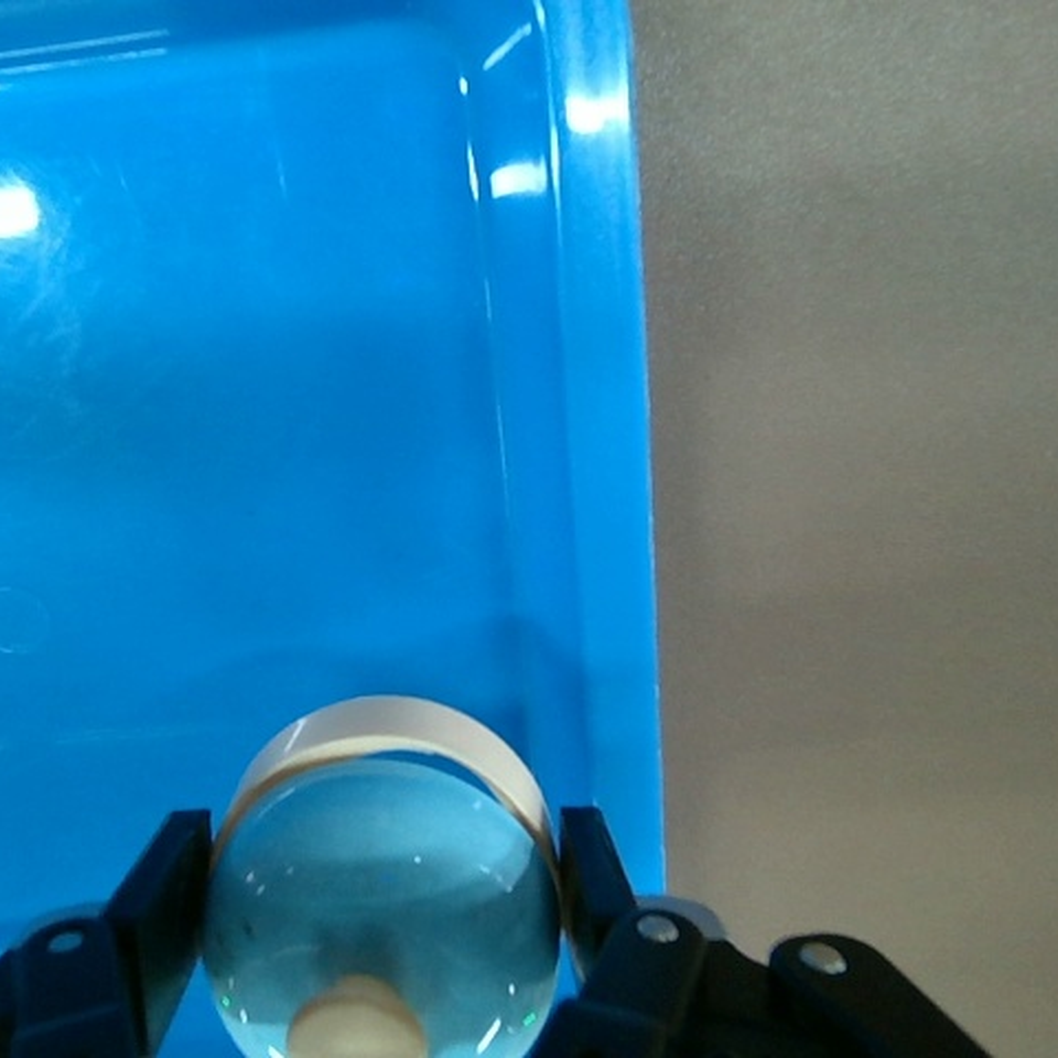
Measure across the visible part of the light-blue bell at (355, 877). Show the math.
True size ≈ 5.4 cm
Edges: (212, 877), (558, 877)
Size in the image = 558 - 212 = 346 px
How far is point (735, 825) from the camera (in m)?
0.21
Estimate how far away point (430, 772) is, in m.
0.13
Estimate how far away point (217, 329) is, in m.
0.17
